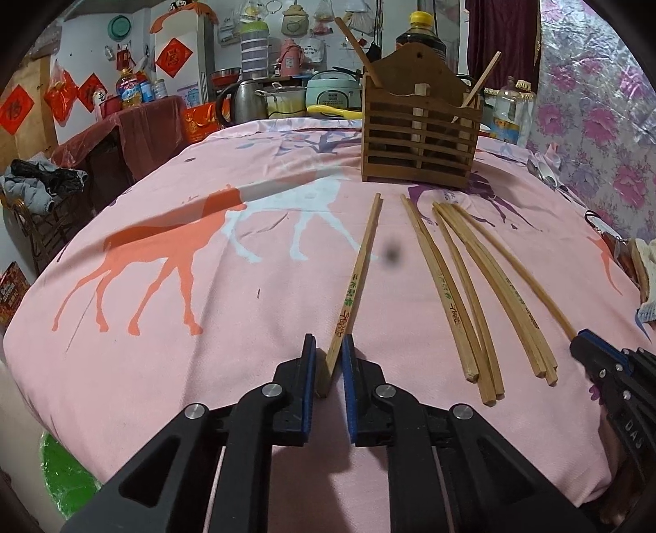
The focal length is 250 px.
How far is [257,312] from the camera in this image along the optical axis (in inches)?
5.65

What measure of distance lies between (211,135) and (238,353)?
675 mm

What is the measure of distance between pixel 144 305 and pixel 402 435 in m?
0.177

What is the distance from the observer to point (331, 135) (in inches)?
18.59

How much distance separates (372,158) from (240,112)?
2.765ft

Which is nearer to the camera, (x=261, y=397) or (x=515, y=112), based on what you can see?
(x=261, y=397)

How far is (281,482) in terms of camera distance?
0.251 feet

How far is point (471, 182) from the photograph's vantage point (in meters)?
0.310

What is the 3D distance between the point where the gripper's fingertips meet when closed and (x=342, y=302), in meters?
0.030

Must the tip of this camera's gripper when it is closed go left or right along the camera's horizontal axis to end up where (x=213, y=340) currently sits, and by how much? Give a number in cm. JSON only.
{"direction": "left", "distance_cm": 6.4}

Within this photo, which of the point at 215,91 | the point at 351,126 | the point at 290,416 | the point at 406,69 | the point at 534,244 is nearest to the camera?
the point at 290,416

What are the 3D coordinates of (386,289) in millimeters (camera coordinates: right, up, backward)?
(36, -7, -160)

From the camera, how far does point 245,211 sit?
0.765 feet

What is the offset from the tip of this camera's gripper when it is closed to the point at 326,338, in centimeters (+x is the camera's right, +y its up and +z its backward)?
(-0.1, 0.3, -0.1)

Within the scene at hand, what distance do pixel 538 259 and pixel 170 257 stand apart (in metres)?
0.340

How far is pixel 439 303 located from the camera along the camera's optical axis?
15.0 centimetres

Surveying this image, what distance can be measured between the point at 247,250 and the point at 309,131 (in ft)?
1.485

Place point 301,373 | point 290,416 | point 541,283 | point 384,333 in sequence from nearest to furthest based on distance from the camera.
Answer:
point 290,416, point 301,373, point 384,333, point 541,283

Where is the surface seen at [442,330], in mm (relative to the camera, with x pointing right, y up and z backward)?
(66, -30, -135)

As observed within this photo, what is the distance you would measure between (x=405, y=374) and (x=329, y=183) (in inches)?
9.05

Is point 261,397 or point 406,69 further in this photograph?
point 406,69

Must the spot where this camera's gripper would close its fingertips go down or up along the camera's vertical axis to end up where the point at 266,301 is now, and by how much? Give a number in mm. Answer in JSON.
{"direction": "up", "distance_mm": 21}

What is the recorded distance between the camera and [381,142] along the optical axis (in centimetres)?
25.7

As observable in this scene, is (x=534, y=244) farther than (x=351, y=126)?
No

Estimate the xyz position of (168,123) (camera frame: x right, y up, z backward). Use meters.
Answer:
(-1.223, 1.180, -1.349)

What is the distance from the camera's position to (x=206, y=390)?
106 millimetres

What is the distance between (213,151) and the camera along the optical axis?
42.8 cm
